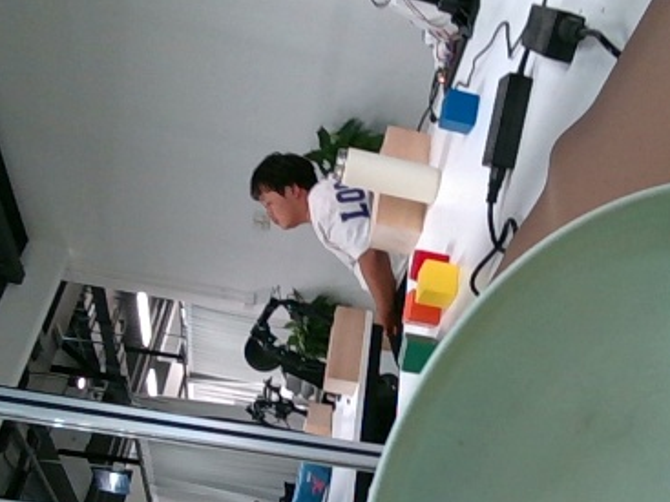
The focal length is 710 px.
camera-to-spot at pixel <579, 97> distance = 63.7 cm
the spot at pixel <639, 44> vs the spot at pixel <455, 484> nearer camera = the spot at pixel <455, 484>
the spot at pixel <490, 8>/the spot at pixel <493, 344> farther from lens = the spot at pixel <490, 8>
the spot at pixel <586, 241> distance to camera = 14.8 cm
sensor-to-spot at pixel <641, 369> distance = 16.0 cm
